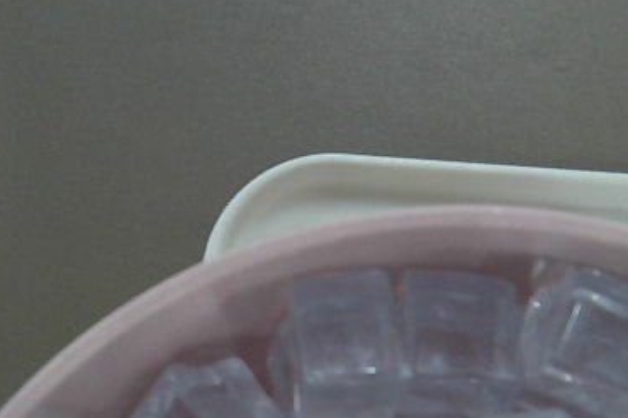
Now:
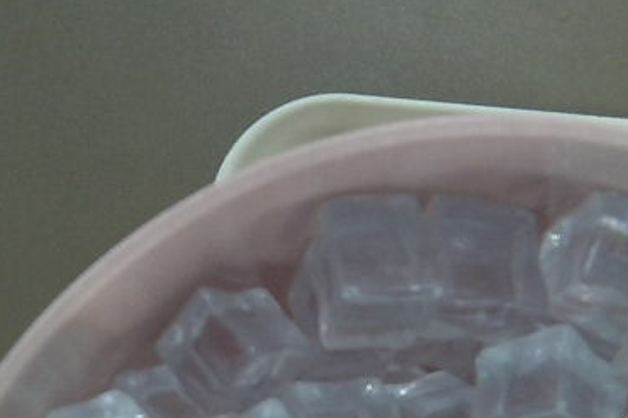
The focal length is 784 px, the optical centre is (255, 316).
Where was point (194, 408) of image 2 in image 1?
out of view
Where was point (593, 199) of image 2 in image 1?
[570, 276]
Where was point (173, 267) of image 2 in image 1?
[142, 348]
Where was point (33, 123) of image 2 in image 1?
[32, 183]
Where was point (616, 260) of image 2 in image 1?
[596, 338]
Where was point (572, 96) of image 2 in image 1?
[574, 147]
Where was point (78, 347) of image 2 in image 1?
out of view
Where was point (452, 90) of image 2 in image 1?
[449, 144]
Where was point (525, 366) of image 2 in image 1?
out of view
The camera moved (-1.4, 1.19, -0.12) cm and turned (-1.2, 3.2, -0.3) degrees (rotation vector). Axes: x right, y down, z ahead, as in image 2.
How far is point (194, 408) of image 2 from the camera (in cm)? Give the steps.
Match in image 1: out of view, so can't triangulate
Depth by eye: about 16.6 cm
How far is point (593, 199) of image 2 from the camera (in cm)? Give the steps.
Match in image 1: (570, 276)
Lens distortion: small
With the camera's turn undone = (570, 276) rotated by (1.2, -3.2, 0.3) degrees = (521, 262)
Disparity in x = 521 - 593 = -72 px
Pixels from centre = 521 - 255 = 266 px
Depth = (focal length * move right - pixels from centre * move ahead) / disparity = (784 * (-1.4) - 266 * (-0.12)) / (-72) = (-1097.6 - (-31.92)) / (-72) = -1065.68 / (-72) = 14.8 cm
